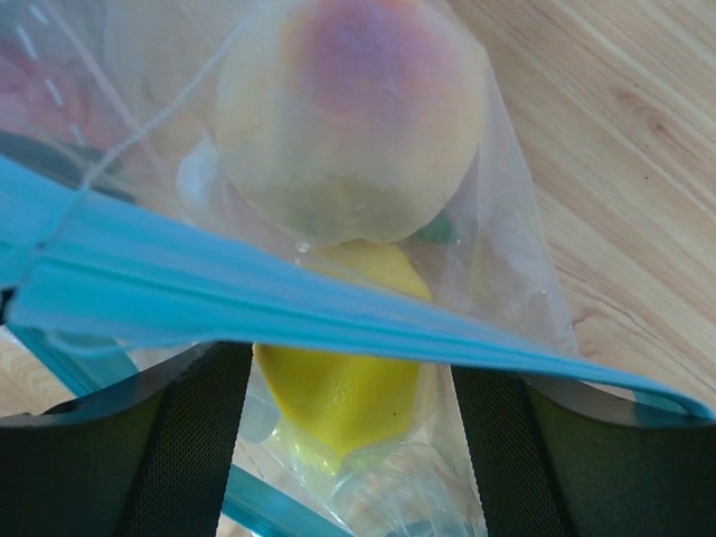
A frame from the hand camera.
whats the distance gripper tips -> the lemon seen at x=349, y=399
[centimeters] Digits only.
2.5

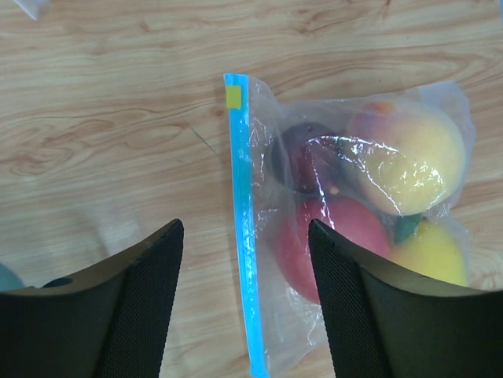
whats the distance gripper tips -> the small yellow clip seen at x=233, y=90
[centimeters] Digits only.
9.6

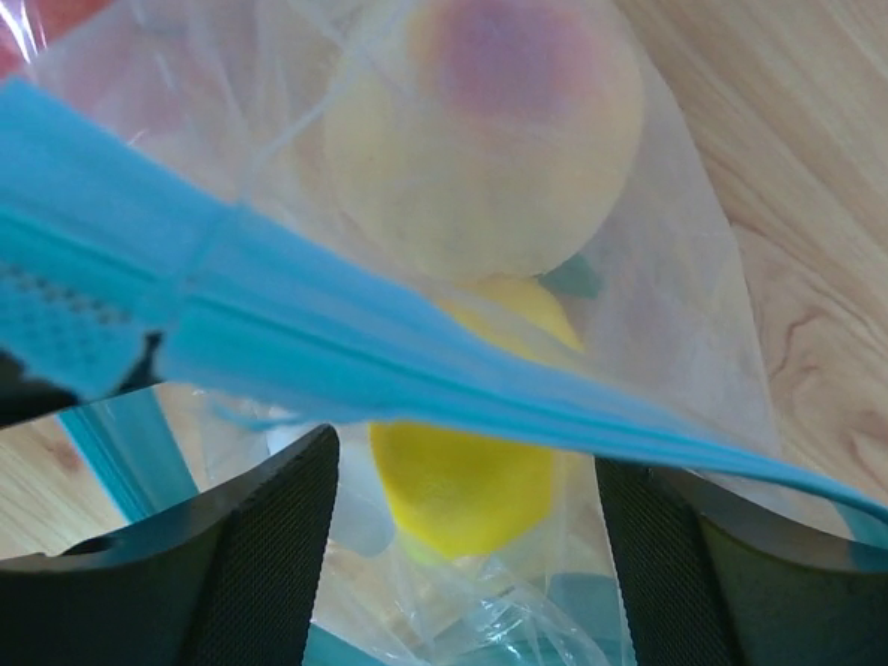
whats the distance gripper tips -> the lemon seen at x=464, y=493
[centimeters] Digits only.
2.3

